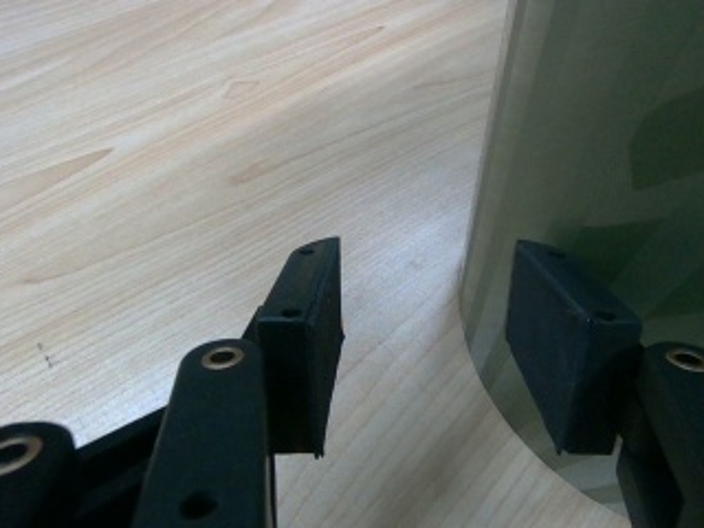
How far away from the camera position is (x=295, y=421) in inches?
3.18

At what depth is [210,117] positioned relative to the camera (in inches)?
9.86

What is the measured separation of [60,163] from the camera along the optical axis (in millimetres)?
233

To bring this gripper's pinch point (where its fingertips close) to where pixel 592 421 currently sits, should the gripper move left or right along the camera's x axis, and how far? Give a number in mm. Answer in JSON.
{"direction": "right", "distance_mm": 22}

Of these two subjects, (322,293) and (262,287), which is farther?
(262,287)

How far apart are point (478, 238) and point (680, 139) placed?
0.084 meters

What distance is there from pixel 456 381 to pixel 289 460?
65 millimetres

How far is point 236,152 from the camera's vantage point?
23.7cm

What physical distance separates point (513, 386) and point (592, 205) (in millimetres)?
86

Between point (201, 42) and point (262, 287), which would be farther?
point (201, 42)

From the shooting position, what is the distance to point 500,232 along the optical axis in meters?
0.125

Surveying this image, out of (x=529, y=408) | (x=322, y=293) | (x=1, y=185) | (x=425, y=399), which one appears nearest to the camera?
(x=322, y=293)

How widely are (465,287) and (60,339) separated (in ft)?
0.499

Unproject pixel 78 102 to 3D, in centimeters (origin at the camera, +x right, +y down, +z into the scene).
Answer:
(-14.2, -8.4, 25.6)

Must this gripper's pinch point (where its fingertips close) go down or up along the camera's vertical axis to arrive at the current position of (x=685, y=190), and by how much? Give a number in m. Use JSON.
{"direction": "up", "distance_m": 0.020}

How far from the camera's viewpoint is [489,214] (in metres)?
0.133

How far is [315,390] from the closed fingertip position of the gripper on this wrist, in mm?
42

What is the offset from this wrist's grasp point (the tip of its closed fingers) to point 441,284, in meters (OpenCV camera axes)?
(0.020, 0.001, 0.084)

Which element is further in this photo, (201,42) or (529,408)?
(201,42)

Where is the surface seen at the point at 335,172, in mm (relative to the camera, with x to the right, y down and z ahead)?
(-7, -44, 230)

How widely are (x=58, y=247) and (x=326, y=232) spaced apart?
4.40 inches

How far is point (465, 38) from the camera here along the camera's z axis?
294 millimetres

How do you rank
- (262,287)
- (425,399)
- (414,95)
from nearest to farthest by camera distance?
(425,399) → (262,287) → (414,95)

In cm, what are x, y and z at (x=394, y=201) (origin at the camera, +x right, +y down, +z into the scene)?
(2.0, -2.9, 22.1)

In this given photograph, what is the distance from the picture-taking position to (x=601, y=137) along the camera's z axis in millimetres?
84

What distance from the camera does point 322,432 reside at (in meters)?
0.084

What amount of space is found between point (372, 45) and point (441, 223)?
139mm
